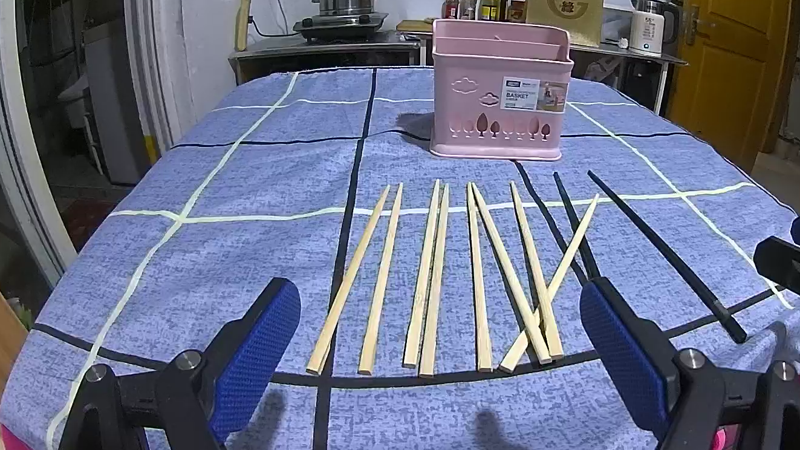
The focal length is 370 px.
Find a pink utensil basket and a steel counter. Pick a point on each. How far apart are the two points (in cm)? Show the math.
Pink utensil basket: pixel (500, 90), depth: about 36.7 cm
Steel counter: pixel (324, 49), depth: about 123.0 cm
Gap across the image: about 60.3 cm
Depth gap = 123.0 - 36.7 = 86.3 cm
Straight-line distance = sqrt(gap across the image^2 + depth gap^2) = sqrt(60.3^2 + 86.3^2) = 105.3 cm
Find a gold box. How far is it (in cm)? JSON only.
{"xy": [563, 1], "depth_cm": 119.7}
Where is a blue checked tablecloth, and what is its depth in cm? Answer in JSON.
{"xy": [235, 177], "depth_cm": 33.6}
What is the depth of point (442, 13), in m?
1.624
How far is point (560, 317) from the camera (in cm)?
20.6
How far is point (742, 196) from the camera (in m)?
0.331
